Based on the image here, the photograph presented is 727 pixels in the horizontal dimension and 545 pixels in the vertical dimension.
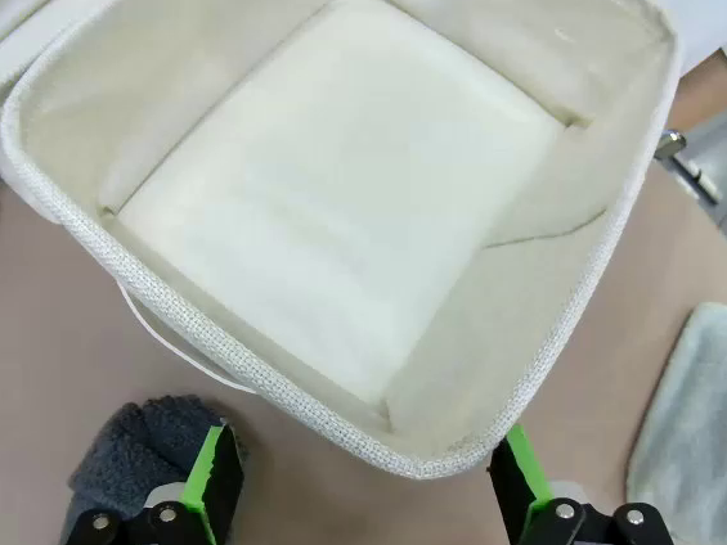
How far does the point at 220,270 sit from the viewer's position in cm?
25.9

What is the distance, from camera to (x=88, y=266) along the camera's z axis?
25.0 centimetres

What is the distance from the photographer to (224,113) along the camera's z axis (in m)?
0.282

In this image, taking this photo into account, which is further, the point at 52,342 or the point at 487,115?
the point at 487,115

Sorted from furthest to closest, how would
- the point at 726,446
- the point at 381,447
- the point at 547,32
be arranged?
1. the point at 547,32
2. the point at 726,446
3. the point at 381,447

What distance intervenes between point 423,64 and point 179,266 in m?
0.218

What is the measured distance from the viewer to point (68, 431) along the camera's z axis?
0.738 ft

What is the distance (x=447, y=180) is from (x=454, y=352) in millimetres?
126

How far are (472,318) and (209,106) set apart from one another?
206mm

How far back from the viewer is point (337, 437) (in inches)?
4.83

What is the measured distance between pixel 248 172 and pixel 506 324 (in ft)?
0.583

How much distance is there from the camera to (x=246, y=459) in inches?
9.39

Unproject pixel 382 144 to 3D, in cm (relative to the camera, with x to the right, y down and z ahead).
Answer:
(1.2, -8.3, 29.4)

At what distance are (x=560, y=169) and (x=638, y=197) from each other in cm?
11.9

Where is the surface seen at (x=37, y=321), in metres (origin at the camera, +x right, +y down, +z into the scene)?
(-0.200, 0.028, 0.237)

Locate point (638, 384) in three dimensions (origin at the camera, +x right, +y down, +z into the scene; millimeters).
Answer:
(196, 78, 286)

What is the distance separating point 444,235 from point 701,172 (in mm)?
1765

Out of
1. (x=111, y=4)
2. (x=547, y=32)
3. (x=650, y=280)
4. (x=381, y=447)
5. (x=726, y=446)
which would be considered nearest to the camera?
(x=381, y=447)

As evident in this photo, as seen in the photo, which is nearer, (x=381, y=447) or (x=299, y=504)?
(x=381, y=447)

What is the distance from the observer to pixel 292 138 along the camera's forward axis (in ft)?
0.937

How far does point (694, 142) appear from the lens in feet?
4.923

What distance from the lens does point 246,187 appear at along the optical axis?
10.75 inches

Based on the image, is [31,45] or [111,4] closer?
[111,4]
